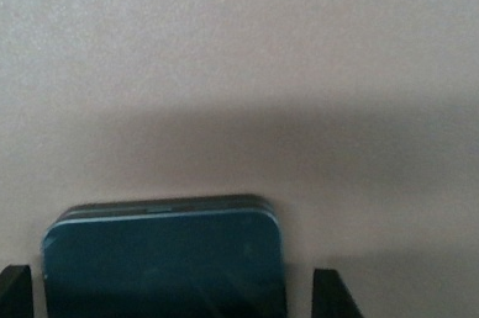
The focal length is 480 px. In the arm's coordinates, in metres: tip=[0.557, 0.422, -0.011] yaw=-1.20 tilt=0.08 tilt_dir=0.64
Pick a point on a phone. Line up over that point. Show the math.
Phone: at (168, 302)
Going straight down, the gripper lands at: (176, 280)
Offset right in the picture ~ -0.001 m
Offset up in the picture ~ 0.001 m
Picture right, in the arm's axes = (cos(yaw), sin(yaw)) = (cos(-1.20), sin(-1.20)) = (0.362, -0.932)
Picture up, in the arm's axes = (-sin(yaw), cos(yaw)) = (0.932, 0.362)
Move = offset right * picture right + offset up * picture up = -0.001 * (0.362, -0.932) + 0.001 * (0.932, 0.362) = (0.001, 0.001) m
New position = tip + move = (0.557, 0.422) + (0.001, 0.001) = (0.558, 0.423) m
Distance to move = sqrt(0.001**2 + 0.001**2) = 0.001 m
Already lined up (within 0.02 m)? 0.001 < 0.02, so yes
